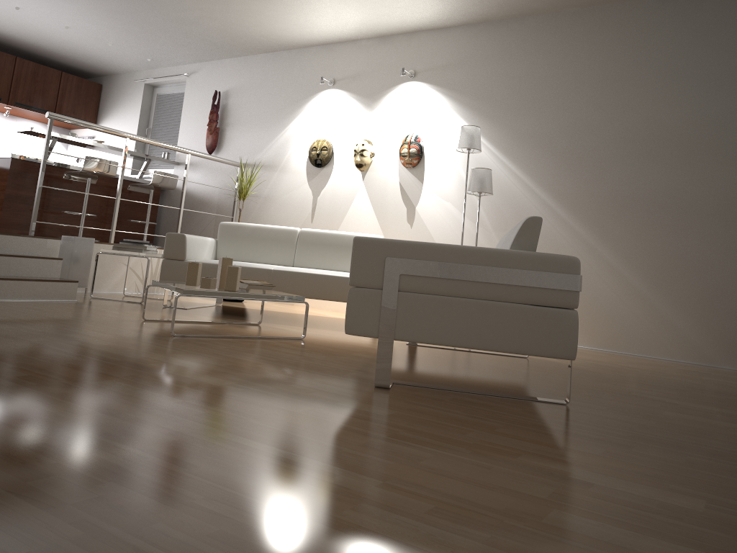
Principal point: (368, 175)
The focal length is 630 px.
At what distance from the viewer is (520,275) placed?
2.43 metres

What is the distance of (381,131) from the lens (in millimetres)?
6264

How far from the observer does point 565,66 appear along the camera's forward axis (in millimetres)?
5357

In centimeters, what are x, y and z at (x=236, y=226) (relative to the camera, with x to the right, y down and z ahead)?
(-116, 45, 552)

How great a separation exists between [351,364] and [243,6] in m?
4.12

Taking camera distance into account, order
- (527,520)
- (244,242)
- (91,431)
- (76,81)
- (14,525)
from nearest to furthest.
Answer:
(14,525), (527,520), (91,431), (244,242), (76,81)

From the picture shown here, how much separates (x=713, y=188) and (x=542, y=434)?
3379mm

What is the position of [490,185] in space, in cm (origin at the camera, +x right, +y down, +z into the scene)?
(95, 8, 490)

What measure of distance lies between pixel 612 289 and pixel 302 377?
317 centimetres

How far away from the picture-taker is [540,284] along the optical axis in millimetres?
2414

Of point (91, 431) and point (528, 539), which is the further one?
point (91, 431)

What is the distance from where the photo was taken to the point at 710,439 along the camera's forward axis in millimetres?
2098

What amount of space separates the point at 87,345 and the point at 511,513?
2144 mm

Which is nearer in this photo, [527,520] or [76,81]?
[527,520]

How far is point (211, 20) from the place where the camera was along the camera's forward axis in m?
6.47

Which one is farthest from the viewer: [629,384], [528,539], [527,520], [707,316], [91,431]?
[707,316]

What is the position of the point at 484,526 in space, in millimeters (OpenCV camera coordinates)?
(217, 656, 1178)

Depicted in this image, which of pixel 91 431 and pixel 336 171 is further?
pixel 336 171

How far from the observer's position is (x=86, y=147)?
7048 mm

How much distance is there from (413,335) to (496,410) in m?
0.41

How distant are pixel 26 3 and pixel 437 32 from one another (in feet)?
13.8

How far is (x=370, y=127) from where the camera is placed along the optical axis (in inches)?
250

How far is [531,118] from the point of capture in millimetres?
5440
